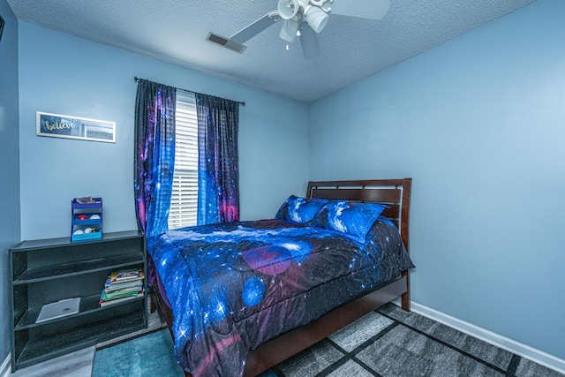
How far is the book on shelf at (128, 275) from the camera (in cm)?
212.3
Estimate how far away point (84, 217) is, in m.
2.000
